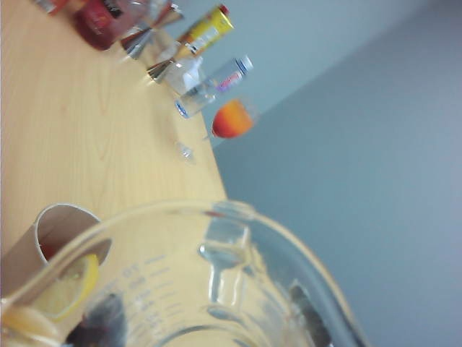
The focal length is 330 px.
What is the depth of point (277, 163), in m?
2.250
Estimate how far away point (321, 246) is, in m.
1.751
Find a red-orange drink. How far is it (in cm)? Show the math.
Location: (233, 121)
Endpoints: (213, 132), (246, 110)
Size in pixels = √((246 - 213)² + (132 - 110)²) = 40 px
Physical size ≈ 9.0 cm
Distance = focal length · physical size / size in pixels = 330 · 9.0 / 40 = 74.2 cm
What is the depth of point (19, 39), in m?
0.507
